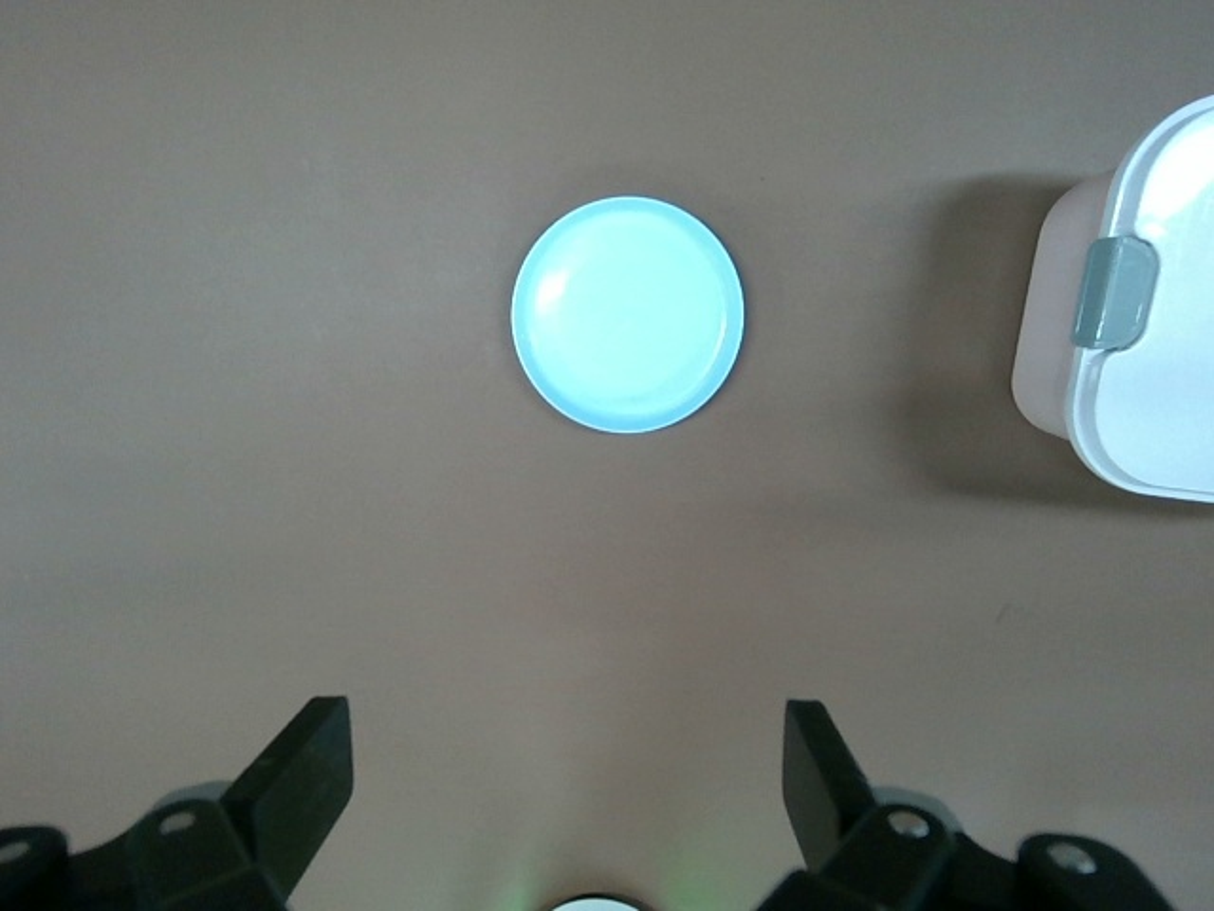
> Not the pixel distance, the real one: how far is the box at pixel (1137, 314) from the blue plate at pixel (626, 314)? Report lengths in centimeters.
34.4
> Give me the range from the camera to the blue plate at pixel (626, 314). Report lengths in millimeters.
597
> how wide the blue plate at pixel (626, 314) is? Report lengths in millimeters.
187
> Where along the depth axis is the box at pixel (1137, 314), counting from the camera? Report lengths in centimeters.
43.7
